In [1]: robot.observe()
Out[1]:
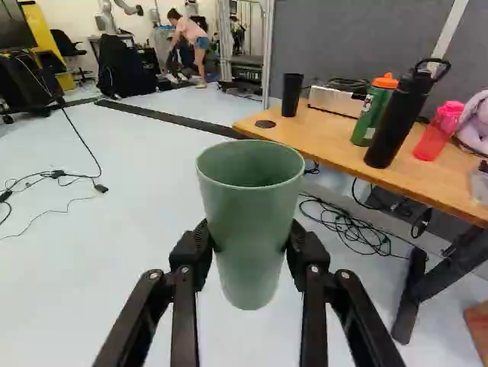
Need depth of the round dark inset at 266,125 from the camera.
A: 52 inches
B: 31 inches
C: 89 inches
B: 31 inches

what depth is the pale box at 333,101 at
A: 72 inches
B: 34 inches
B: 34 inches

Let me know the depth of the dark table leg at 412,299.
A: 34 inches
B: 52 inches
A: 34 inches

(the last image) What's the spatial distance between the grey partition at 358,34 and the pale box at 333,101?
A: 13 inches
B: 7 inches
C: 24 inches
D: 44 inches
A: 13 inches

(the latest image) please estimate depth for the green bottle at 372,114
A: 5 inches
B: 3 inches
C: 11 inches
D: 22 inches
D: 22 inches

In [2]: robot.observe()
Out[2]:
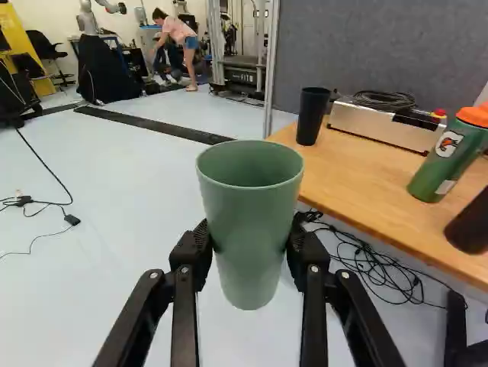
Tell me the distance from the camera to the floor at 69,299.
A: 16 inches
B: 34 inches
B: 34 inches

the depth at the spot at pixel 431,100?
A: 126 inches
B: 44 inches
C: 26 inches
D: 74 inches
C: 26 inches

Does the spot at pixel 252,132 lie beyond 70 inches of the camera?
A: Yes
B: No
A: Yes

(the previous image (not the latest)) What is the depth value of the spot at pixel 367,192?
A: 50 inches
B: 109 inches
A: 50 inches

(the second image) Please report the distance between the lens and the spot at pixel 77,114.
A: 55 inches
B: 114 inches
B: 114 inches

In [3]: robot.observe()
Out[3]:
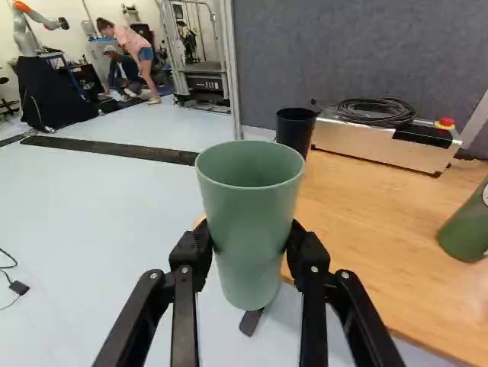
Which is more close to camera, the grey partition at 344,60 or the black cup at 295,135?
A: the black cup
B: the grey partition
A: the black cup

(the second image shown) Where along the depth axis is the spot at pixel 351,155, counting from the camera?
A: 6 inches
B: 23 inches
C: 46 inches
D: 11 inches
B: 23 inches

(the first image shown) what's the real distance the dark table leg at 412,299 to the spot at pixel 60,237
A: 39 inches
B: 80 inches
B: 80 inches

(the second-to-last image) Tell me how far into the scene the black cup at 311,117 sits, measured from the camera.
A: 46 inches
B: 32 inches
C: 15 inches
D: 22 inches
D: 22 inches

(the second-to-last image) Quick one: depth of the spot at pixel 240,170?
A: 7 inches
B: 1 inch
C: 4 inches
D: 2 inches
A: 7 inches

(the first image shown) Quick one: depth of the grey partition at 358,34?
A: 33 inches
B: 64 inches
A: 33 inches

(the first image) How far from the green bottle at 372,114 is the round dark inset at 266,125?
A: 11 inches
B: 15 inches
B: 15 inches

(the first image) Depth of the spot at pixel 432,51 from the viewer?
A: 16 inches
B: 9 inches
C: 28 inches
C: 28 inches

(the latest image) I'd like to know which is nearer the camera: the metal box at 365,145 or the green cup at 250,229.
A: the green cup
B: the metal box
A: the green cup

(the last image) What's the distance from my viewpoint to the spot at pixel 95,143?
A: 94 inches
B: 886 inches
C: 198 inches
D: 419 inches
A: 94 inches

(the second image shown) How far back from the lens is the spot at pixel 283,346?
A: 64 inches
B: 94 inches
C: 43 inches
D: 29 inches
D: 29 inches

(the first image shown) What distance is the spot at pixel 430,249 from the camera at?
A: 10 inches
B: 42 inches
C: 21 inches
B: 42 inches

